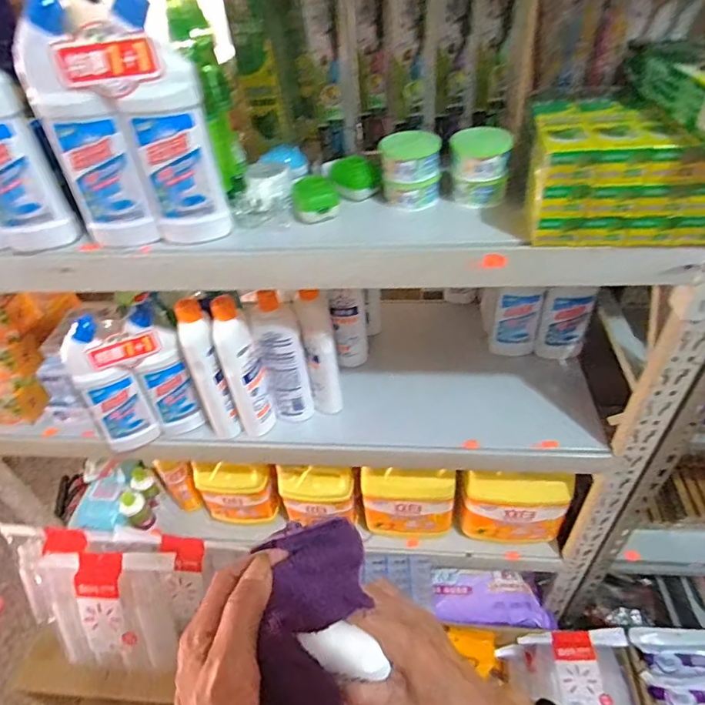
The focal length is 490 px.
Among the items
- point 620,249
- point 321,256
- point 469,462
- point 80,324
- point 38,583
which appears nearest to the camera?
point 620,249

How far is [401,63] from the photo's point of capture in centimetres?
61.2

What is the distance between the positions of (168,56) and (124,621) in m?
1.079

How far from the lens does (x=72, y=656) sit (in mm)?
1100

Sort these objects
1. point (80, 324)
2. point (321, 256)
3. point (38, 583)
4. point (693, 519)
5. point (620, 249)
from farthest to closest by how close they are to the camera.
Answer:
point (38, 583)
point (693, 519)
point (80, 324)
point (321, 256)
point (620, 249)

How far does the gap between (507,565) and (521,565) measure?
0.028 meters

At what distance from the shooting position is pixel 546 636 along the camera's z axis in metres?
1.114

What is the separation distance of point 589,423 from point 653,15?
0.571m

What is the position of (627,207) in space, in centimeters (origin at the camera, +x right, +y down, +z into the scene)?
(26.7, -14.1, 47.9)

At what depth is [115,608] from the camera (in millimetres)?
1042

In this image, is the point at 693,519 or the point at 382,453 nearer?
the point at 382,453

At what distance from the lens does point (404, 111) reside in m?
0.633

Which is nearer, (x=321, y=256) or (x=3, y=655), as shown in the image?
(x=321, y=256)

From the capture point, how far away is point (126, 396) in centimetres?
77.1

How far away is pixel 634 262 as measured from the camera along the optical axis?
1.707 feet

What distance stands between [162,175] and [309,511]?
709 mm

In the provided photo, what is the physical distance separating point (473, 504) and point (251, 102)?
776 millimetres

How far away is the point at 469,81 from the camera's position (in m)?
0.665

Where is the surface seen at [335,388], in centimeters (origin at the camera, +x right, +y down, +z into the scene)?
(-2.7, 5.9, 82.1)

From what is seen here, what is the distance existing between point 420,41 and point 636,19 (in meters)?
0.244

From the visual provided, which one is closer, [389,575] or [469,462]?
[469,462]

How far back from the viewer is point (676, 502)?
99.0 centimetres

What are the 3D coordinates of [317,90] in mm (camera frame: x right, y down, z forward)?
(-46, -341, 643)
